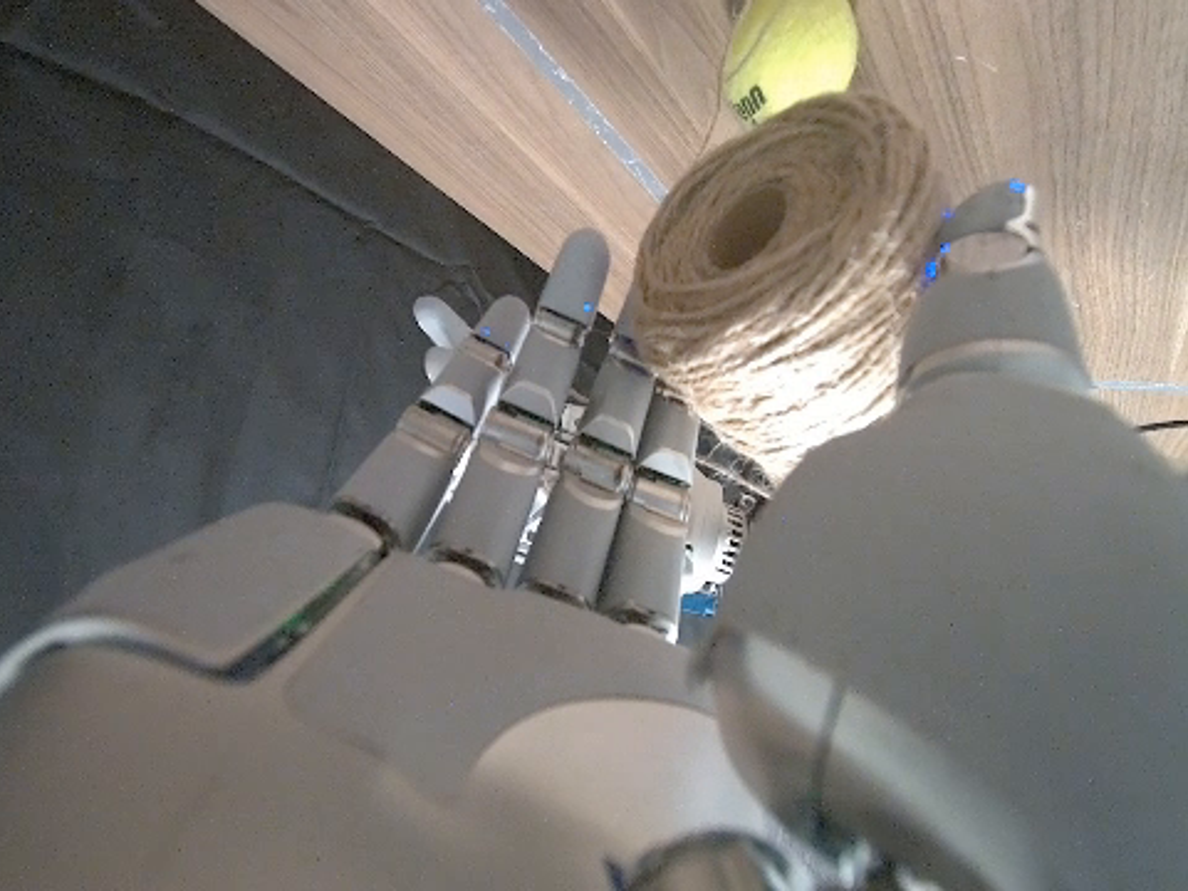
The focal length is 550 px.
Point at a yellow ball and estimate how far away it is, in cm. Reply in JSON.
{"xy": [798, 35], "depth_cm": 26.8}
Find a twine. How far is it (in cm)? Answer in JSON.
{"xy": [785, 246], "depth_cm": 10.3}
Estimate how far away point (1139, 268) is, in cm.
40.5
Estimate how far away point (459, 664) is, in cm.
6.5
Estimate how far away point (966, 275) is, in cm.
8.6
